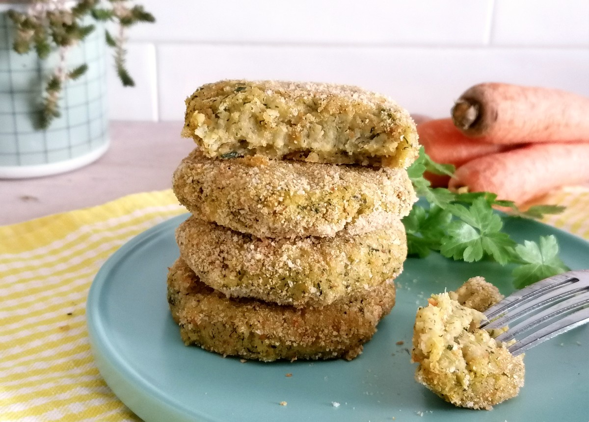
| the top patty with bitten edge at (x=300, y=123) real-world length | 7 cm |
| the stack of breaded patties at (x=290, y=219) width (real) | 7 cm |
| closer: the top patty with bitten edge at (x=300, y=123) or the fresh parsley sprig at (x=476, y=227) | The top patty with bitten edge |
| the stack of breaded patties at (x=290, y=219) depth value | 27 cm |
